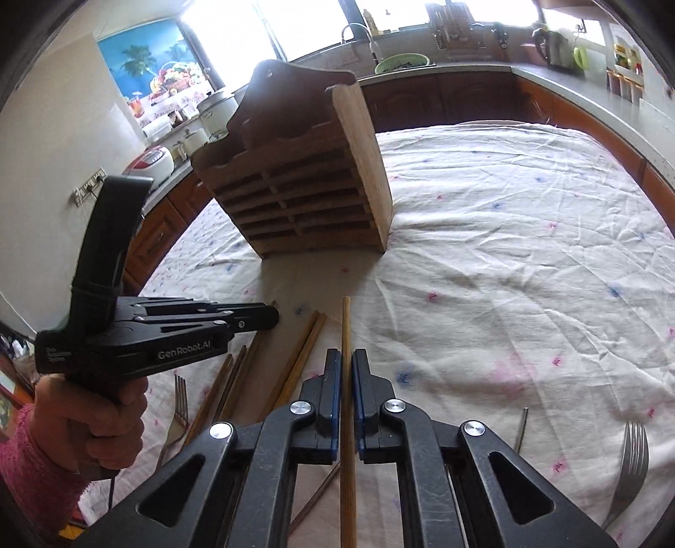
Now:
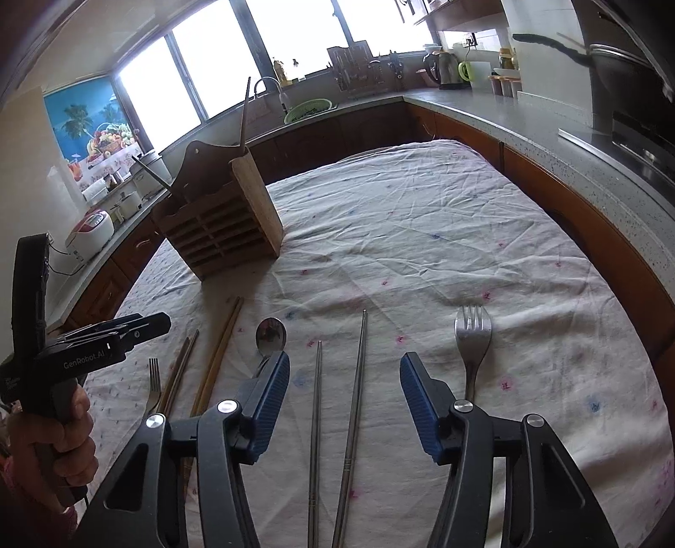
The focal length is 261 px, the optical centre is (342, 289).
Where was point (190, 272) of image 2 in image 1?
[247, 243]
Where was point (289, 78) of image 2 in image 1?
[380, 29]
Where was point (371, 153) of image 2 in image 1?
[499, 124]
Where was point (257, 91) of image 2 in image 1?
[345, 37]
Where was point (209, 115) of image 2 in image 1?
[289, 58]
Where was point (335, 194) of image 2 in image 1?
[464, 170]
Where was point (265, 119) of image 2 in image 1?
[352, 67]
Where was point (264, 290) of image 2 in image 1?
[361, 312]
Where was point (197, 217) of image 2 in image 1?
[262, 173]
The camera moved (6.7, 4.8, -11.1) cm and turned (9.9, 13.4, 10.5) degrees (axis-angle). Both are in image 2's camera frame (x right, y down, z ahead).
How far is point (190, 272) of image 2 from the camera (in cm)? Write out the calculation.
Same point in image 1: (247, 243)
Lens distortion: too large to triangulate
Estimated depth: about 39.1 cm
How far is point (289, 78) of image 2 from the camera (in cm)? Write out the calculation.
Same point in image 1: (380, 29)
Lens distortion: too large to triangulate
Estimated depth: about 135.2 cm
